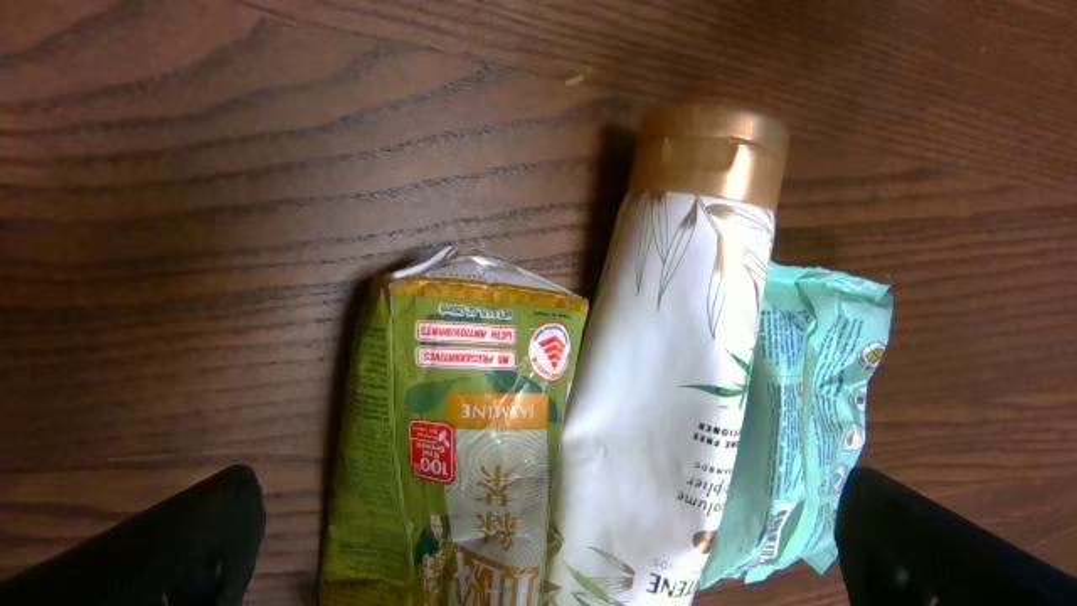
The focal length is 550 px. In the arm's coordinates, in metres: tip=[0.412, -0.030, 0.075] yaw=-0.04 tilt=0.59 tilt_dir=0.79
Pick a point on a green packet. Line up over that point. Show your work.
Green packet: at (828, 308)
Spot straight below the gripper: (469, 440)
Error right in the image ≈ 0.145 m
Error up in the image ≈ 0.030 m
Image right, in the arm's axes = (cos(yaw), sin(yaw)) = (cos(-0.04), sin(-0.04)) = (0.999, -0.040)
Image up, in the arm's axes = (-sin(yaw), cos(yaw)) = (0.040, 0.999)
Move = error right * image right + error up * image up = 0.145 * (0.999, -0.040) + 0.030 * (0.040, 0.999) = (0.146, 0.024) m
Goal = tip + move = (0.412, -0.030) + (0.146, 0.024) = (0.558, -0.006) m
Length of the move = sqrt(0.146^2 + 0.024^2) = 0.148 m
Lined up before moving (within 0.02 m)? 0.148 >= 0.02, so no
